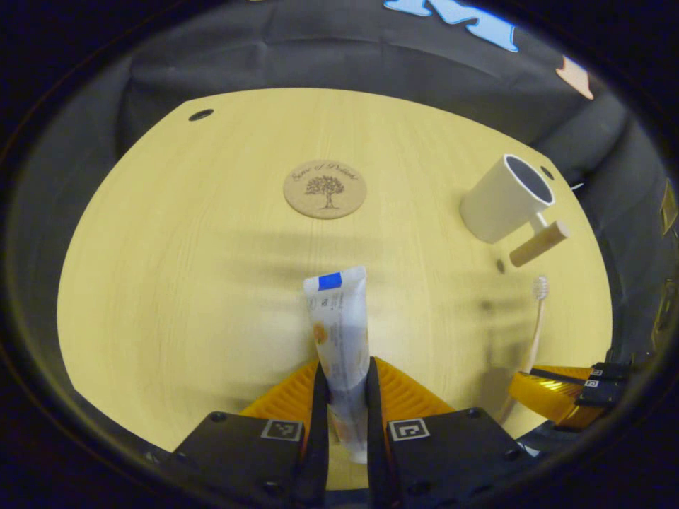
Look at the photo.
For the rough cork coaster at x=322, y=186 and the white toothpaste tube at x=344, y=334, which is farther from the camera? the rough cork coaster
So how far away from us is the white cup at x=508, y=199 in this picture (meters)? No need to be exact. 0.19 meters
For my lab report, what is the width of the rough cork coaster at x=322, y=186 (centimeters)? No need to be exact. 10 centimeters
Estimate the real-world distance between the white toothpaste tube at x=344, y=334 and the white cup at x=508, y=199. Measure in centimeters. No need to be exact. 23 centimeters
